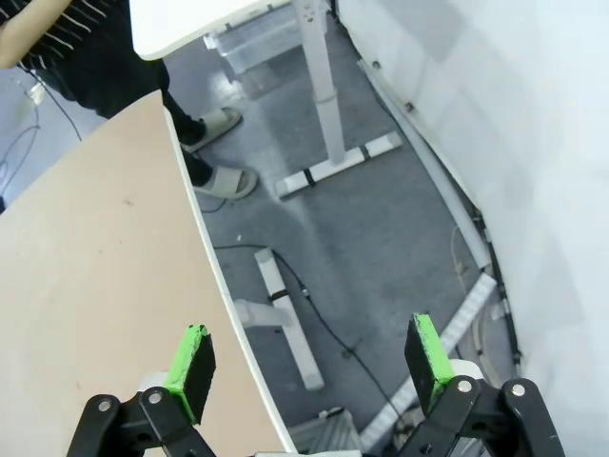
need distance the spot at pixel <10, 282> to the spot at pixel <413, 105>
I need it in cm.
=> Around 115.0 cm, point to point.
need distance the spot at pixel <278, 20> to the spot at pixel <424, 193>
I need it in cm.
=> Around 96.7 cm, point to point.
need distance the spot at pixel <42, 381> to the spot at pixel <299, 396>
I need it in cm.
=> Around 81.8 cm, point to point.
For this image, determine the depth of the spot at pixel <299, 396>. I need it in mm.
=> Roughly 1004 mm.
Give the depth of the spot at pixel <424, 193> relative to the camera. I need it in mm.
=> Its depth is about 1093 mm.
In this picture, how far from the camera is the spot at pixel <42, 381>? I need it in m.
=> The camera is 0.325 m from the spot at pixel <42, 381>.
